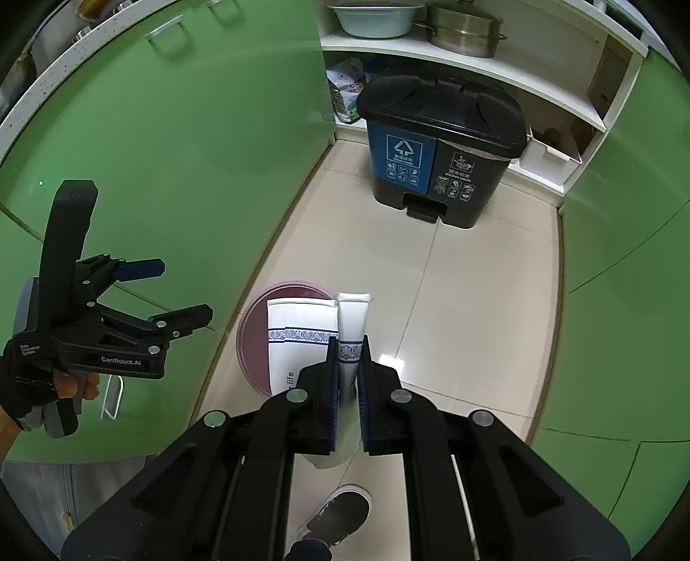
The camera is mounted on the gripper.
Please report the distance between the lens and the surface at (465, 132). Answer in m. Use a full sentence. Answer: Relative to the camera, the surface at (465, 132) sits at a depth of 0.450 meters.
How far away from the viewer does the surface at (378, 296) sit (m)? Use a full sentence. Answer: The camera sees the surface at (378, 296) at a depth of 0.735 meters.
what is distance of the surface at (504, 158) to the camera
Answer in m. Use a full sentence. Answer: Looking through the camera, the surface at (504, 158) is about 0.472 meters away.
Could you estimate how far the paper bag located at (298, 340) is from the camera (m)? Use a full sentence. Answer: The range from the camera to the paper bag located at (298, 340) is 0.149 meters.
